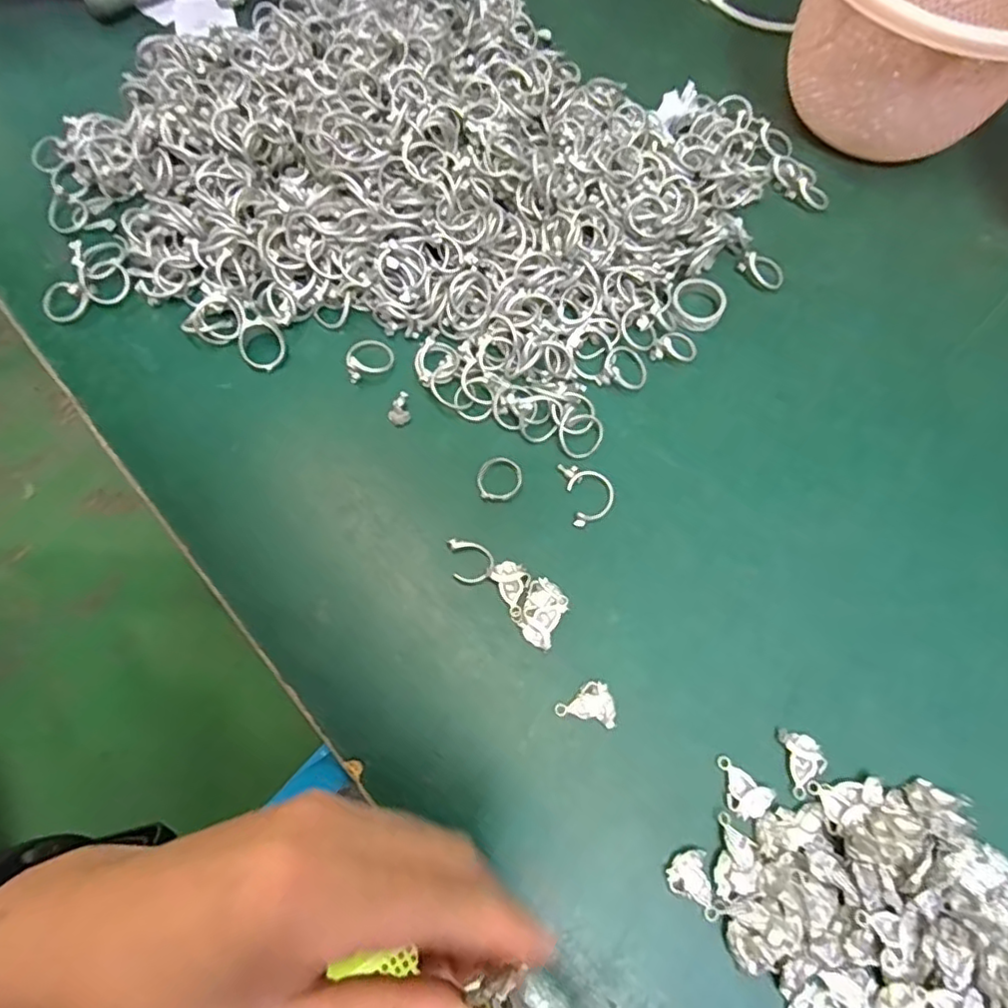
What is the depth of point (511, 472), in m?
0.27
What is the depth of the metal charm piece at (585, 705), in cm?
24.3
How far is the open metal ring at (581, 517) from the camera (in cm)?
27.5
